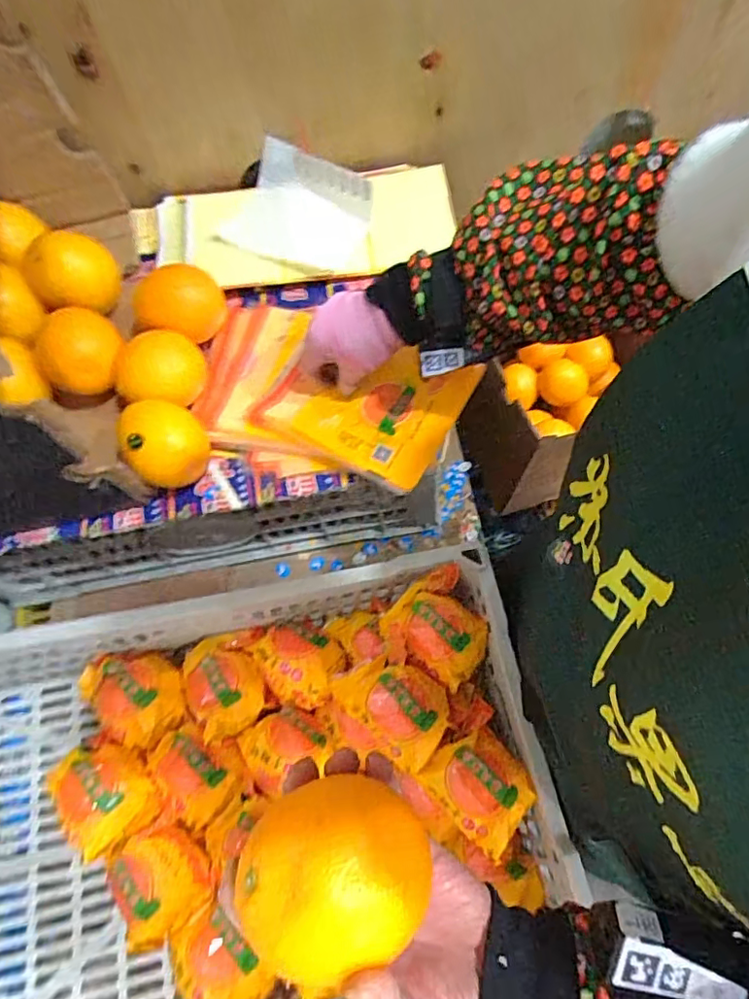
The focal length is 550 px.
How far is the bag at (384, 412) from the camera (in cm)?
57.5
